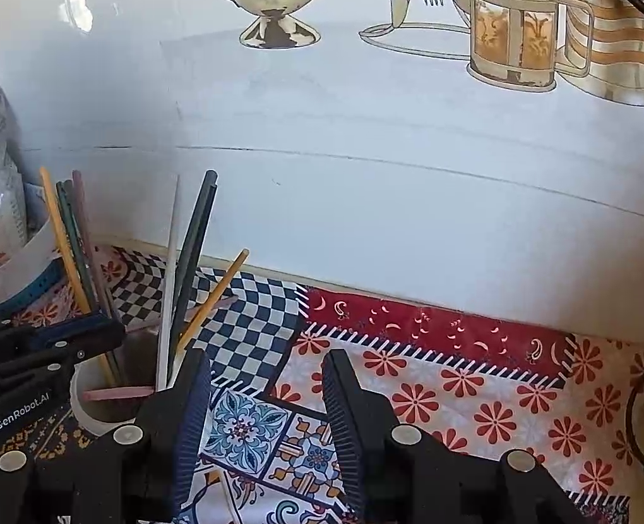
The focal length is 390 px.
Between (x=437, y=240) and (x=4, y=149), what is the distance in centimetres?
46.1

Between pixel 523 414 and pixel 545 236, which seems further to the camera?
pixel 523 414

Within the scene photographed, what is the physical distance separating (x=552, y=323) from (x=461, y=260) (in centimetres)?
10.7

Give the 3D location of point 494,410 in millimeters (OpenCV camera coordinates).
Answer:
(151, 124, 293)

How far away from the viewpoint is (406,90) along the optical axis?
0.719 ft

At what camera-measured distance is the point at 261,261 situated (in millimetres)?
372

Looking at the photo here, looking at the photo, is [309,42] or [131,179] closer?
[309,42]

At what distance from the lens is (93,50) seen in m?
0.26

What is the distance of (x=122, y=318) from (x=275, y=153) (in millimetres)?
264

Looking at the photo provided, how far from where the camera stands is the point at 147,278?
43.8 cm

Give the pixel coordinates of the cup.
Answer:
[103, 417]

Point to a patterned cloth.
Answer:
(432, 392)

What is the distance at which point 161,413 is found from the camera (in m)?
0.09

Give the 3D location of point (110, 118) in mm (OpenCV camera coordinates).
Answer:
(-197, -139, 313)

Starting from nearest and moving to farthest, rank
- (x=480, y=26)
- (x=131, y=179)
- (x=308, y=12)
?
1. (x=480, y=26)
2. (x=308, y=12)
3. (x=131, y=179)

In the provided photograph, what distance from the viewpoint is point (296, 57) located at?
0.744 feet

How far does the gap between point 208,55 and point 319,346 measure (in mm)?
265

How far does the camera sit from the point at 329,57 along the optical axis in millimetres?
220

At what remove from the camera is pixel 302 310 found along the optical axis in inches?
14.60
